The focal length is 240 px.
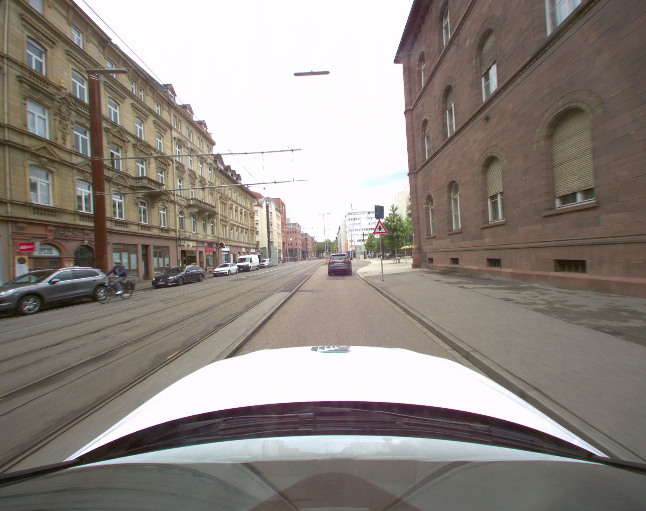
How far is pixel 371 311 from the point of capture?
654 cm

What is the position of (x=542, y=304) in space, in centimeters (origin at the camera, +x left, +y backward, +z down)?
(-462, -518, 106)

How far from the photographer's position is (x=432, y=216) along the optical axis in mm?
17105

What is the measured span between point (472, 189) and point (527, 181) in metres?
3.24

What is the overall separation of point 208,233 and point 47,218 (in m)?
19.1

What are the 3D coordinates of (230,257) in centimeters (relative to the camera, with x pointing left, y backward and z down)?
(1594, -3983, 63)

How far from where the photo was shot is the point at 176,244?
2605 cm

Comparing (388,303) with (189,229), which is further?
(189,229)

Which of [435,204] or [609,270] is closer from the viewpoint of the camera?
[609,270]

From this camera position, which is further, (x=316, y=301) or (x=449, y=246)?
(x=449, y=246)

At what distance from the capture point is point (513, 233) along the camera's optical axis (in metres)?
9.00

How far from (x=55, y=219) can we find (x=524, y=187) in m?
23.8

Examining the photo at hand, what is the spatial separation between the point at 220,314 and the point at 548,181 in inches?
421

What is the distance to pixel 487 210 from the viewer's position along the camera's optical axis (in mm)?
10757

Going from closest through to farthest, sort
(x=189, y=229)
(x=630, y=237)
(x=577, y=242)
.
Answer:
(x=630, y=237) < (x=577, y=242) < (x=189, y=229)

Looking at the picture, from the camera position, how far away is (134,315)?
7.21m

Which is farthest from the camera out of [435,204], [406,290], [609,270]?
[435,204]

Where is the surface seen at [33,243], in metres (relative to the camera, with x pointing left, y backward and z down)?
(15.41, -12.67, -0.55)

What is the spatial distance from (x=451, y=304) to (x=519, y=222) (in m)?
5.09

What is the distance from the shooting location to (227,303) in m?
8.28

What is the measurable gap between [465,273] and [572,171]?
237 inches

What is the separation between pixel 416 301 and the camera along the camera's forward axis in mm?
7015

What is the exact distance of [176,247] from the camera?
26.1m
